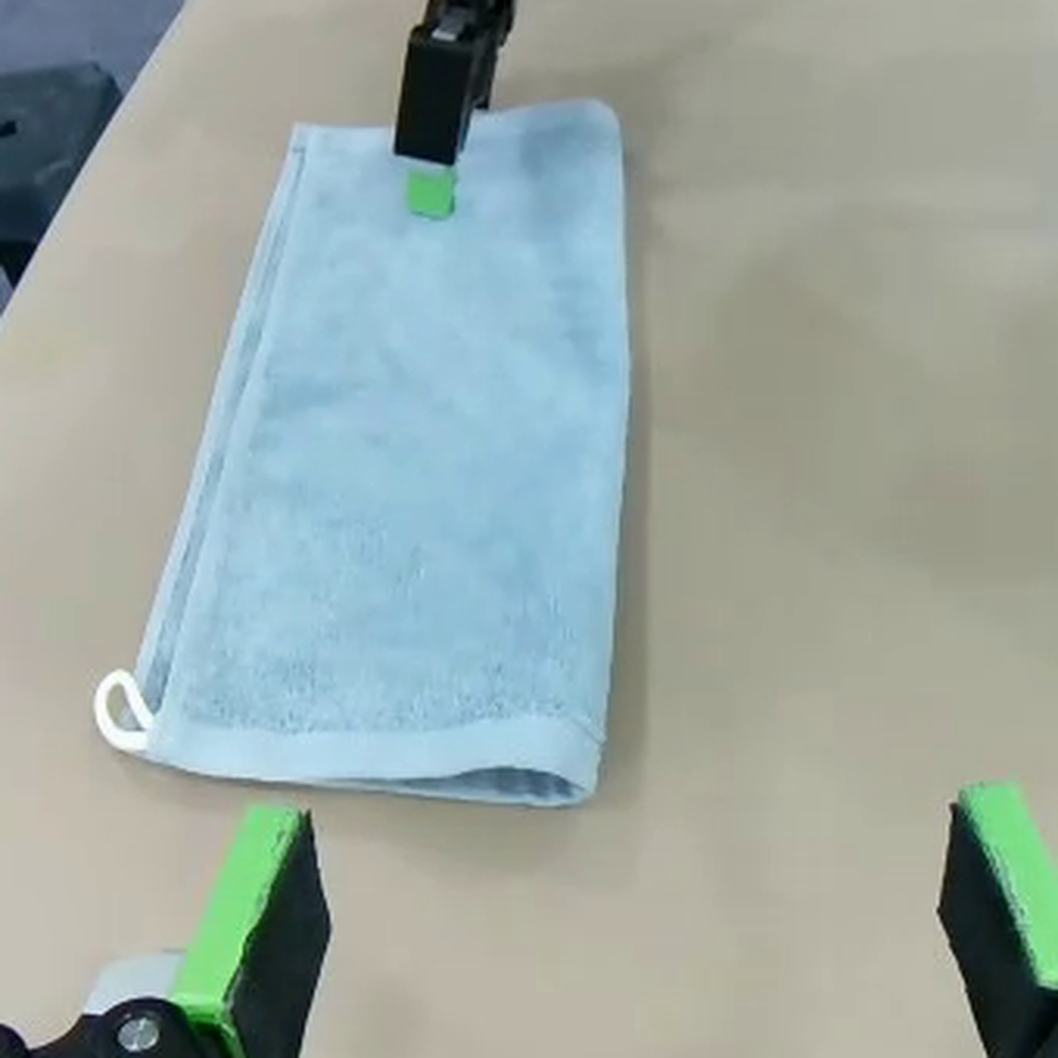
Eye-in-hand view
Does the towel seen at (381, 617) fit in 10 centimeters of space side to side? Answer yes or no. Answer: No.
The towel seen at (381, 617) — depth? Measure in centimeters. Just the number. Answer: 40.7
